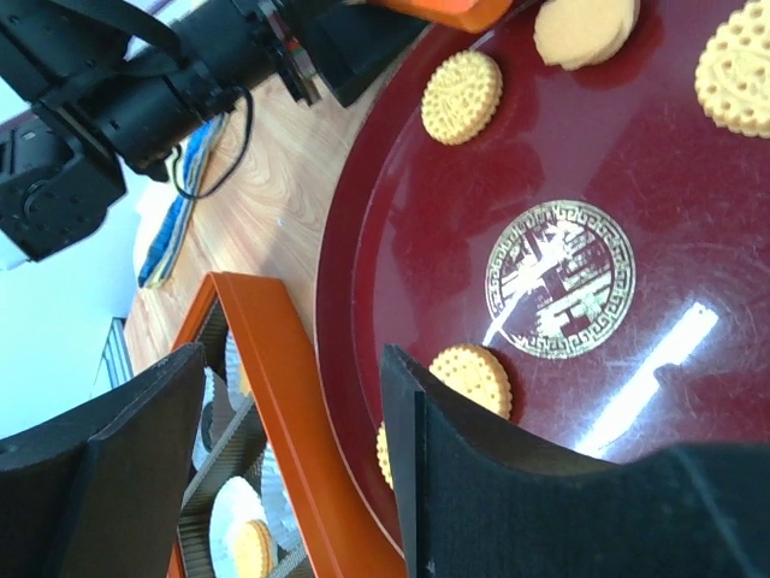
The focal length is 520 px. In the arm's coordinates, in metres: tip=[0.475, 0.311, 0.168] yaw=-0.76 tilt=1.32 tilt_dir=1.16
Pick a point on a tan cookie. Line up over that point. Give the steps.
Tan cookie: pixel (467, 367)
Going straight down, the gripper lands at: (543, 382)
Offset right in the picture ≈ -0.032 m
Offset up in the picture ≈ 0.009 m
Picture right, in the arm's axes = (cos(yaw), sin(yaw)) = (cos(-0.76), sin(-0.76)) = (0.725, -0.689)
Picture up, in the arm's axes = (-sin(yaw), cos(yaw)) = (0.689, 0.725)
Move = offset right · picture right + offset up · picture up = -0.032 · (0.725, -0.689) + 0.009 · (0.689, 0.725) = (-0.017, 0.029) m
Target = tip + move = (0.475, 0.311) + (-0.017, 0.029) = (0.458, 0.340) m
Length of the move = √((-0.017)² + 0.029²) = 0.034 m
Lined up before the move (within 0.02 m)? 0.034 ≥ 0.02, so no
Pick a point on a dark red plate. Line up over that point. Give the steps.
Dark red plate: pixel (598, 241)
Going straight down, the gripper lands at: (543, 382)
Offset right in the picture ≈ 0.033 m
Offset up in the picture ≈ 0.055 m
Picture right, in the arm's axes = (cos(yaw), sin(yaw)) = (cos(-0.76), sin(-0.76)) = (0.725, -0.689)
Picture up, in the arm's axes = (-sin(yaw), cos(yaw)) = (0.689, 0.725)
Move = offset right · picture right + offset up · picture up = 0.033 · (0.725, -0.689) + 0.055 · (0.689, 0.725) = (0.062, 0.017) m
Target = tip + move = (0.475, 0.311) + (0.062, 0.017) = (0.537, 0.328) m
Length of the move = √(0.062² + 0.017²) = 0.064 m
Lined up before the move (within 0.02 m)? 0.064 ≥ 0.02, so no
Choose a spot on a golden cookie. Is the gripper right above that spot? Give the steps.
Golden cookie: pixel (463, 89)
Going straight down, the gripper lands at: (543, 382)
Offset right in the picture ≈ -0.015 m
Offset up in the picture ≈ 0.150 m
Picture right, in the arm's axes = (cos(yaw), sin(yaw)) = (cos(-0.76), sin(-0.76)) = (0.725, -0.689)
Picture up, in the arm's axes = (-sin(yaw), cos(yaw)) = (0.689, 0.725)
Move = offset right · picture right + offset up · picture up = -0.015 · (0.725, -0.689) + 0.150 · (0.689, 0.725) = (0.092, 0.119) m
Target = tip + move = (0.475, 0.311) + (0.092, 0.119) = (0.567, 0.430) m
Length of the move = √(0.092² + 0.119²) = 0.150 m
Lined up (within 0.02 m)? 0.150 ≥ 0.02, so no
